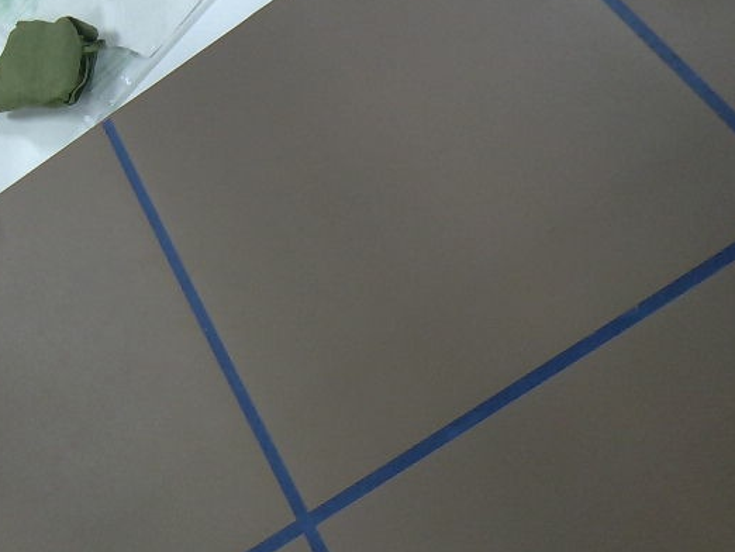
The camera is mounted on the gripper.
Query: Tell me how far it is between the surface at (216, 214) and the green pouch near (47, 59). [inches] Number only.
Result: 13.8
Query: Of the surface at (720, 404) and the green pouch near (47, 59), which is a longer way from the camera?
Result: green pouch near (47, 59)
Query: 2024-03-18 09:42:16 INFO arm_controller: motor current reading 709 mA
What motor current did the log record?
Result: 709 mA
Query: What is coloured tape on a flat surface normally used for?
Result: Marking out lines or areas.
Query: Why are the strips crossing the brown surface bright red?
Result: They aren't red; they're blue.
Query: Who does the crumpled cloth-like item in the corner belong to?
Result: The photo can't tell us that.
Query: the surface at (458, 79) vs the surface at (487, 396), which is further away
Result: surface at (458, 79)
